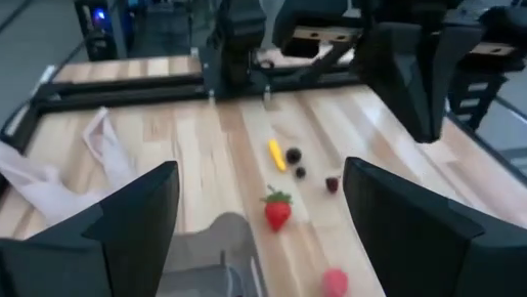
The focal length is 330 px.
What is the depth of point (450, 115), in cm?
60.5
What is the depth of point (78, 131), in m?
0.557
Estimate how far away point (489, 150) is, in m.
0.531
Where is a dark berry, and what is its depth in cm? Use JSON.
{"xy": [293, 154], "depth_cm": 49.5}
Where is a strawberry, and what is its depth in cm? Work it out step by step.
Location: (277, 200)
Edges: (276, 191), (276, 230)
Size in pixels = 230 − 191 = 39 px
Actual size ≈ 4.9 cm
Depth = focal length × actual size / size in pixels = 330 × 4.9 / 39 = 41.5 cm
